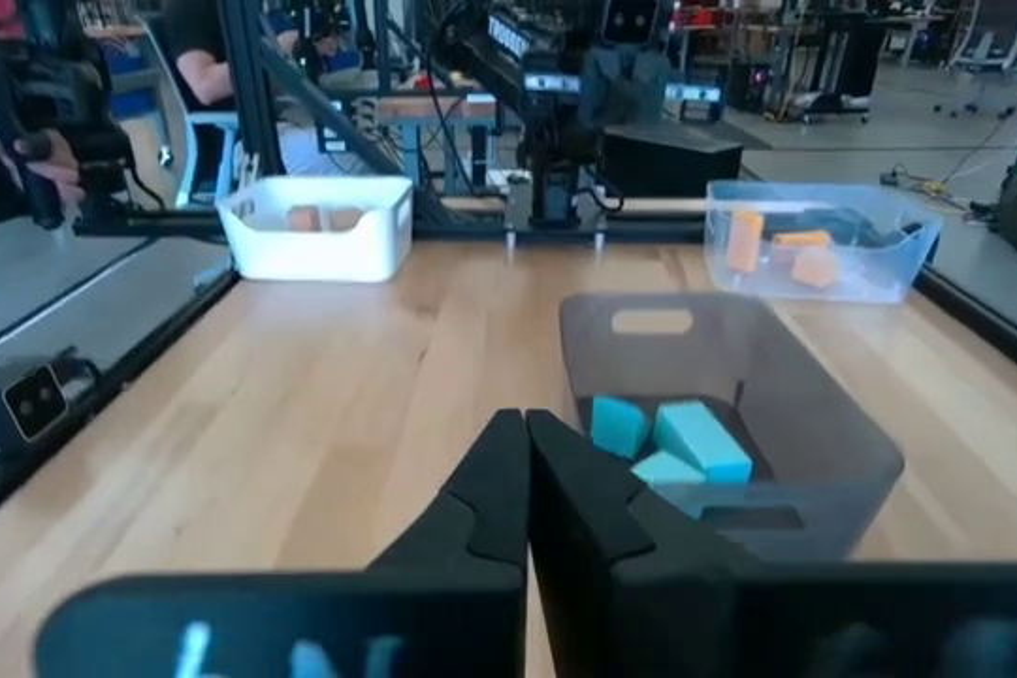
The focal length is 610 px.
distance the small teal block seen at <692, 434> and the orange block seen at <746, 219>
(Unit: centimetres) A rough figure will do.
34 centimetres.
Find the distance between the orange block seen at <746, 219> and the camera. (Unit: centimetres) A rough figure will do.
61 centimetres.
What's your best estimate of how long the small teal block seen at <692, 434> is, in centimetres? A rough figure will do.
7 centimetres.
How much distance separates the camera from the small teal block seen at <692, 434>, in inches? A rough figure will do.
14 inches.
